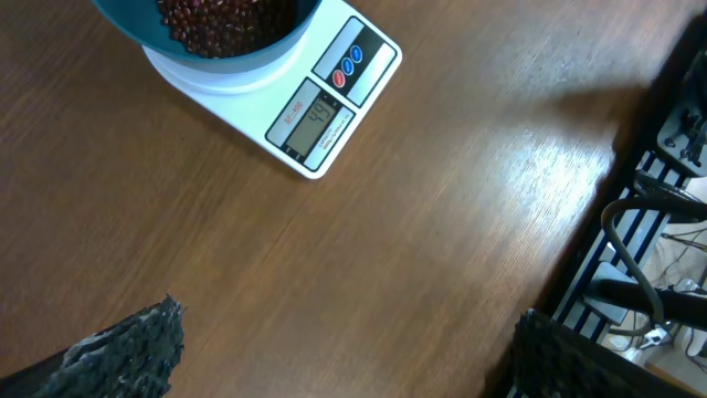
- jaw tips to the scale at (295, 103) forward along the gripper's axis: 0.253 meters
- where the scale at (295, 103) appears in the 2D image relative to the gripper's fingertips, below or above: above
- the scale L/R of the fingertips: left
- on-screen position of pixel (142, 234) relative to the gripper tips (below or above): above
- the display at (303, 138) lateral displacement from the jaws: left: 0.045 meters
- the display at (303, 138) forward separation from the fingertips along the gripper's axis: 0.241 meters
